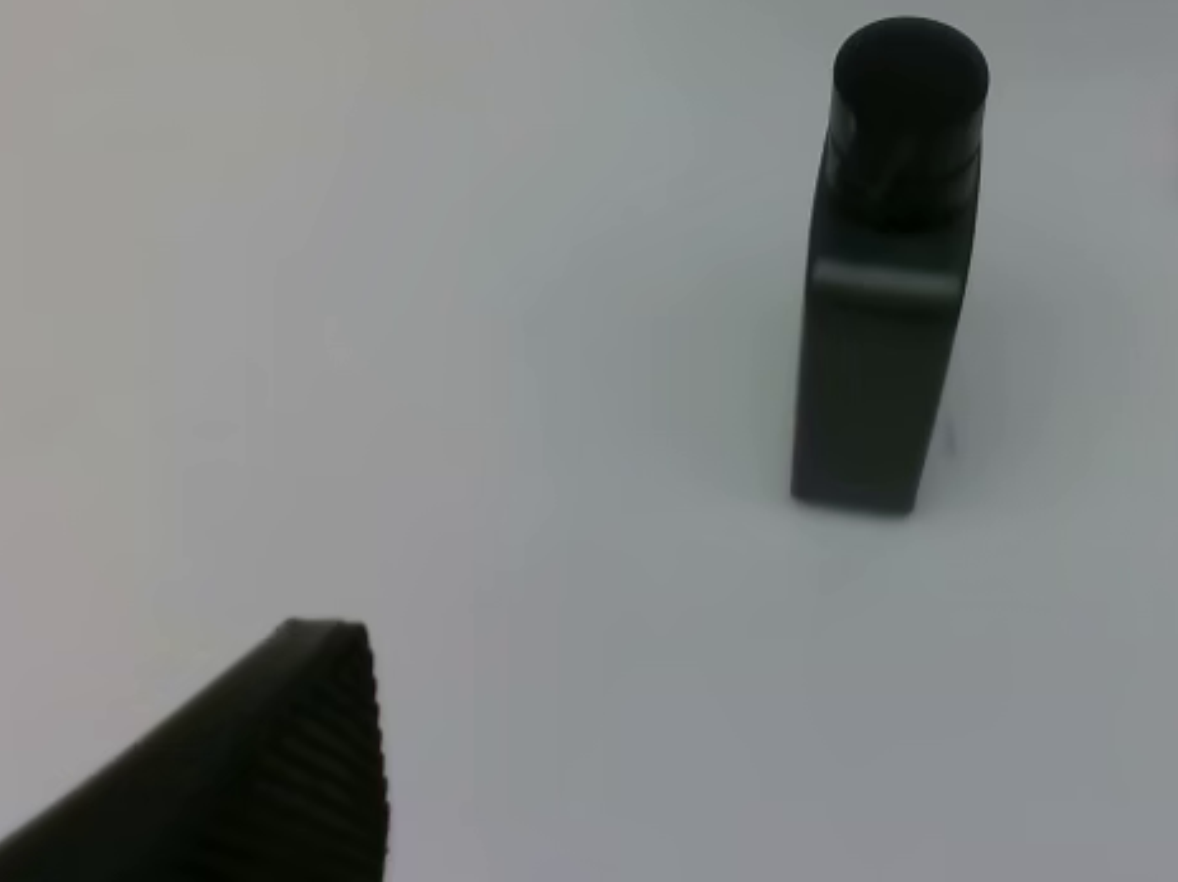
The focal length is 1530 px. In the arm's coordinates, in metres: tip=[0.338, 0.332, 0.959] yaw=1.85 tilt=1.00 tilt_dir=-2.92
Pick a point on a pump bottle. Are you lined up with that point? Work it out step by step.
Pump bottle: pixel (890, 277)
Going straight down, the gripper lands: below the image
Error right in the image ≈ 0.030 m
Error up in the image ≈ 0.135 m
Image right, in the arm's axes = (cos(yaw), sin(yaw)) = (cos(1.85), sin(1.85)) = (-0.276, 0.961)
Image up, in the arm's axes = (-sin(yaw), cos(yaw)) = (-0.961, -0.276)
Move = error right × image right + error up × image up = 0.030 × (-0.276, 0.961) + 0.135 × (-0.961, -0.276) = (-0.138, -0.008) m
Goal = tip + move = (0.338, 0.332) + (-0.138, -0.008) = (0.200, 0.324) m
Distance to move = √((-0.138)² + (-0.008)²) = 0.138 m
Lined up (within 0.02 m)? 0.138 ≥ 0.02, so no
